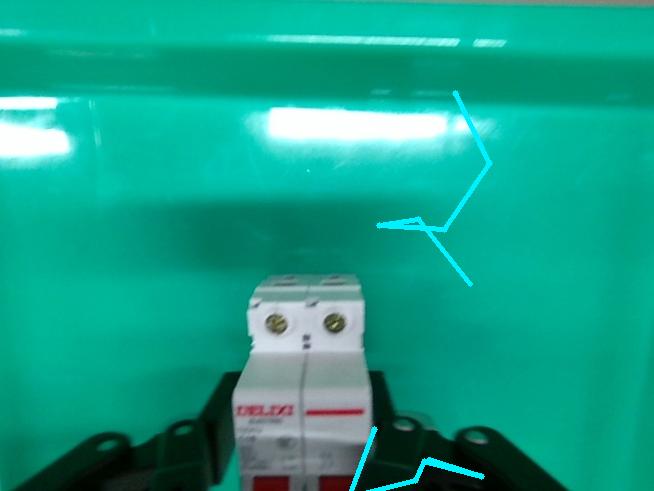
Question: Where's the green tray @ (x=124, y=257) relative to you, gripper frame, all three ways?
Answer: 7.3 centimeters to the left / 5.6 centimeters up / 0.3 centimeters forward

